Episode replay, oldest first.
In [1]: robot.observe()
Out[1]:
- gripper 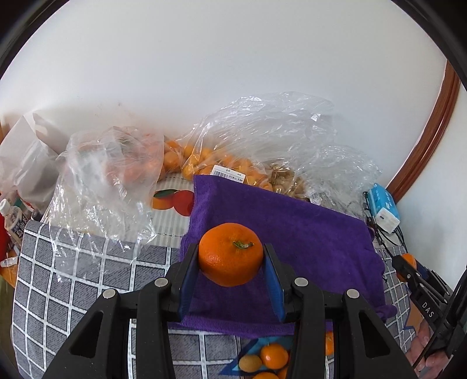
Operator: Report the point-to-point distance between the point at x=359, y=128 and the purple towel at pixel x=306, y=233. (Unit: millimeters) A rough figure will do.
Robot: 310 mm
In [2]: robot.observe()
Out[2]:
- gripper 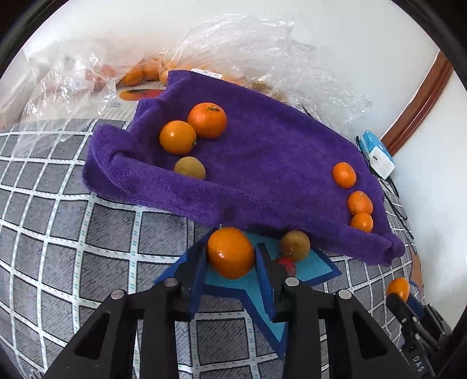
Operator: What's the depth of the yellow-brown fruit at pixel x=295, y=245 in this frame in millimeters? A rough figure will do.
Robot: 133 mm
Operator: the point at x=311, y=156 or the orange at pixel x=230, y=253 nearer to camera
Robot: the orange at pixel x=230, y=253
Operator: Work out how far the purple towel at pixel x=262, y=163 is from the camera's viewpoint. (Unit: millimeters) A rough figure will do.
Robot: 194 mm
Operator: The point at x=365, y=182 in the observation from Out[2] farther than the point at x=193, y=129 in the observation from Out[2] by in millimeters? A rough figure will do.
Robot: 82 mm
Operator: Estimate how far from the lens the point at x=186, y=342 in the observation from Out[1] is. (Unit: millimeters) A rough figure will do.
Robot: 148 mm
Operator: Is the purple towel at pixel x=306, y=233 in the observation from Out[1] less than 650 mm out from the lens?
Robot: yep
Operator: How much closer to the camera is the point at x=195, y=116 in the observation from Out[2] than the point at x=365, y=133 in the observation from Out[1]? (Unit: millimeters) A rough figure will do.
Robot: 180 mm
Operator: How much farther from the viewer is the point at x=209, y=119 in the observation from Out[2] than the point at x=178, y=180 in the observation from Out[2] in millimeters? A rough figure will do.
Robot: 52 mm
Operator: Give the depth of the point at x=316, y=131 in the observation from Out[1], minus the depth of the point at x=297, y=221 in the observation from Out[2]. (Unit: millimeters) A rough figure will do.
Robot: 186 mm
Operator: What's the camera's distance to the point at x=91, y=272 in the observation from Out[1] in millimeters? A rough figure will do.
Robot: 160 mm
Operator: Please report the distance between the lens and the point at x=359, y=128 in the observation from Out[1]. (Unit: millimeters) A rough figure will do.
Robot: 333 mm
